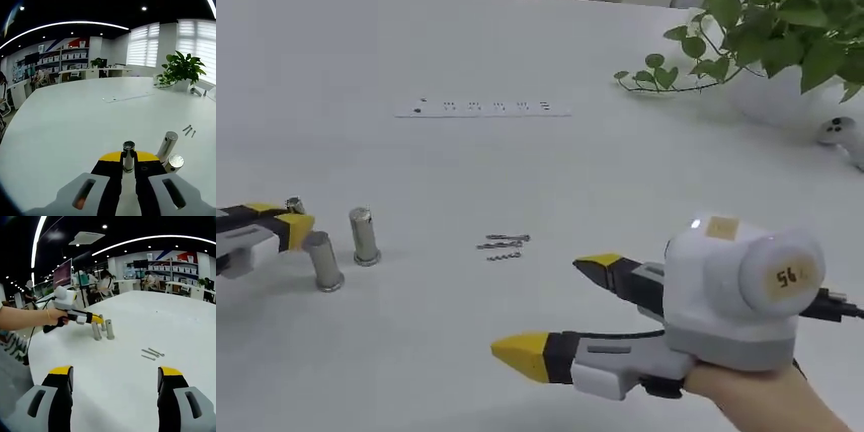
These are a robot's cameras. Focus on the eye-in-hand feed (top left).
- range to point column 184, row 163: 4 in
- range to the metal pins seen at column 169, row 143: 4 in
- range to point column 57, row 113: 12 in
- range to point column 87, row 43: 172 in
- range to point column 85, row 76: 113 in
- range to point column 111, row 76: 152 in
